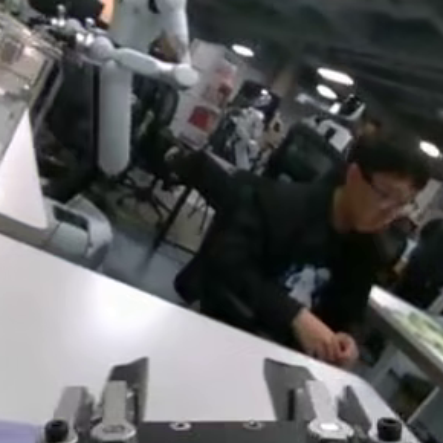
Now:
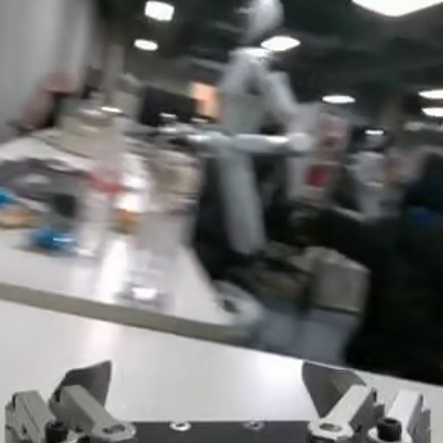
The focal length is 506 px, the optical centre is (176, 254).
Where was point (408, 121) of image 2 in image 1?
[300, 92]
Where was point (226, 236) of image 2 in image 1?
[96, 153]
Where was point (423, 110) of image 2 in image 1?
[317, 87]
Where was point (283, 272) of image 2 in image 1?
[147, 203]
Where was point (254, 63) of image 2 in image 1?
out of view
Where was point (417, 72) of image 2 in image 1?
[319, 48]
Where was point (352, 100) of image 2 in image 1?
[252, 53]
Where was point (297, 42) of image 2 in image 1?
out of view
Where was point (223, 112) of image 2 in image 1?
[117, 19]
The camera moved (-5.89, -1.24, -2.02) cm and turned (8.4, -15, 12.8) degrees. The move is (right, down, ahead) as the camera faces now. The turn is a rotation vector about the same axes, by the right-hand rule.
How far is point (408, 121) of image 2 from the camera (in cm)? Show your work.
Same point in image 1: (300, 92)
Lens distortion: small
Without the rotation = (300, 92) rotated by (-8.4, 15, -12.8) degrees = (409, 120)
Disparity in x = 409 - 408 = 1 px, too small to triangulate
Estimated depth: about 630.5 cm
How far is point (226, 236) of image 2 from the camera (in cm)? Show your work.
Same point in image 1: (96, 153)
Lens distortion: small
Without the rotation = (96, 153) rotated by (-8.4, 15, -12.8) degrees = (217, 234)
Disparity in x = 217 - 226 = -9 px, too small to triangulate
Estimated depth: about 246.9 cm
